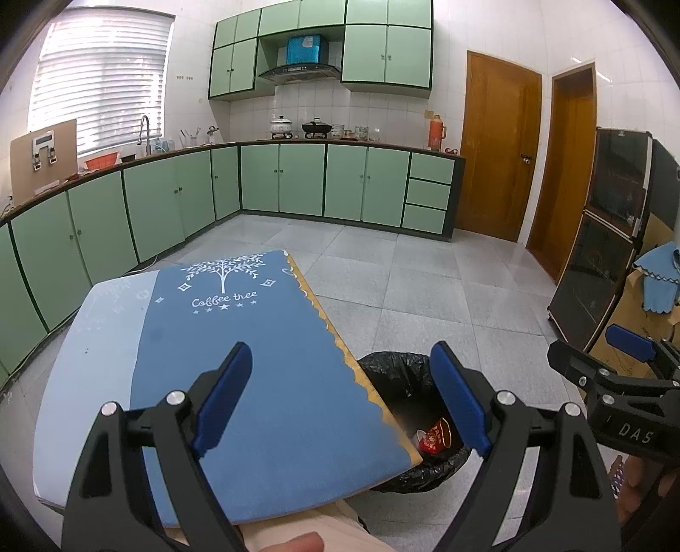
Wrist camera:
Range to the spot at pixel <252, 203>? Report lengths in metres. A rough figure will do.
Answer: Around 2.57 metres.
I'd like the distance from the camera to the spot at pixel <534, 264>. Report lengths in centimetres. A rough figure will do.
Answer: Around 202 centimetres.
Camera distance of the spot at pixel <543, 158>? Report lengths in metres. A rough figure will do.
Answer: Around 1.91 metres.
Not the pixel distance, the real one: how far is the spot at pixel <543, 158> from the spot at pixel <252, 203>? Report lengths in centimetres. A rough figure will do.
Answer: Around 317 centimetres.
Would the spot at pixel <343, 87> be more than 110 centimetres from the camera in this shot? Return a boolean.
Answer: True
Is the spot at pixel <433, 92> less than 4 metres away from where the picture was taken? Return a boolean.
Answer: True
